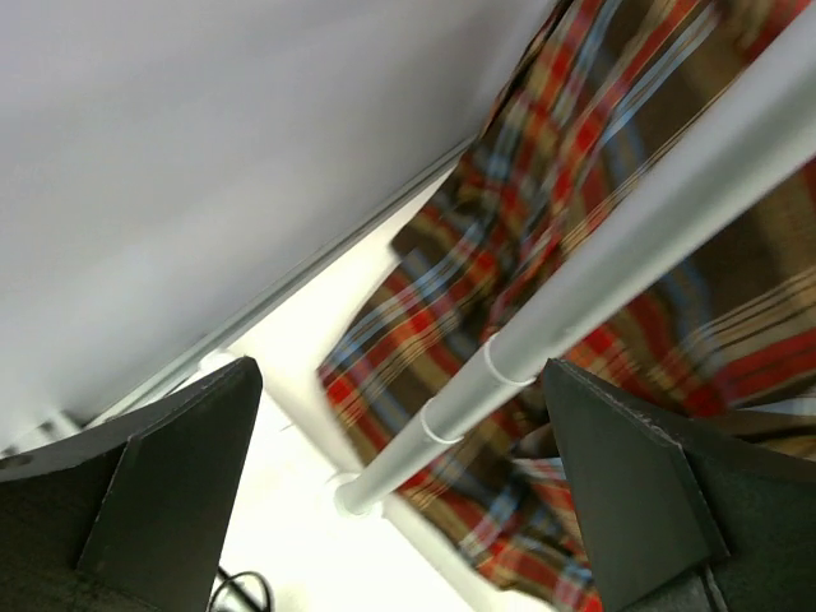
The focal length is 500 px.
forward reach from the jaw tips to the plaid fabric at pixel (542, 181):
35 cm.
the plaid fabric side relative to gripper (left/right):
Right.
the rack pole side relative to gripper (left/right):
Right.
depth to the rack pole:
9 cm.
